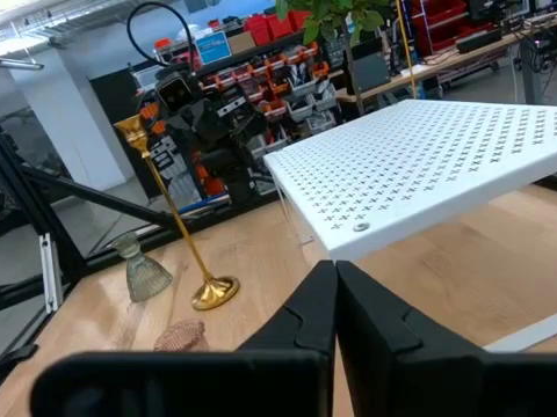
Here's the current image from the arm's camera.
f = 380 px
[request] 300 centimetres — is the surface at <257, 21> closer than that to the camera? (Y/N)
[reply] Y.
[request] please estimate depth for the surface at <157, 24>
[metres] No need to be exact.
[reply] About 4.30 metres.
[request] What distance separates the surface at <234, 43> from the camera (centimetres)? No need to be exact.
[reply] About 220 centimetres.
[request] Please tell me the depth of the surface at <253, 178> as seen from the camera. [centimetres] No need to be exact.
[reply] About 78 centimetres.
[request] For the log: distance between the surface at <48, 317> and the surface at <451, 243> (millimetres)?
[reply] About 634 millimetres.
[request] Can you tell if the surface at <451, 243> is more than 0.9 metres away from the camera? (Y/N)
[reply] N.
